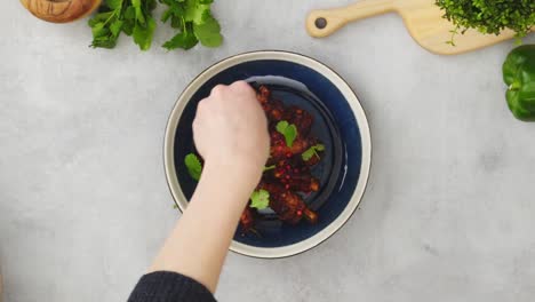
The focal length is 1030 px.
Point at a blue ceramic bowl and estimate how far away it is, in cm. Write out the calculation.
Pixel: (327, 127)
Edge pixels: (210, 68), (352, 212)
Size in the image = sqrt((352 - 210)^2 + (212 - 68)^2) = 202 px
Physical size: about 24.3 cm
Distance from the camera = focal length * physical size / size in the image = 1030 * 24.3 / 202 = 123.9 cm
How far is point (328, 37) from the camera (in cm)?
128.2
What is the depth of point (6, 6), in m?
1.296
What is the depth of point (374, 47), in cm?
128.4
